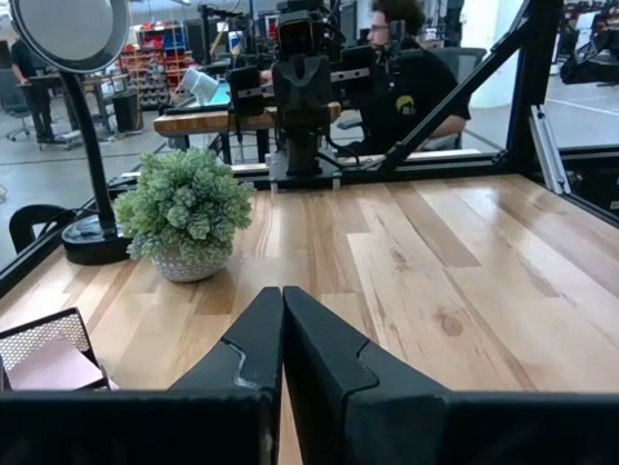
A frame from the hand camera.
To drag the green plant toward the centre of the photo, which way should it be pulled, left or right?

Right.

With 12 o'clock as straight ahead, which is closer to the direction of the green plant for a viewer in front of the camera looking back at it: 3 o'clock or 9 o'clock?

3 o'clock.

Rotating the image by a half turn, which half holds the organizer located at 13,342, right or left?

Right.

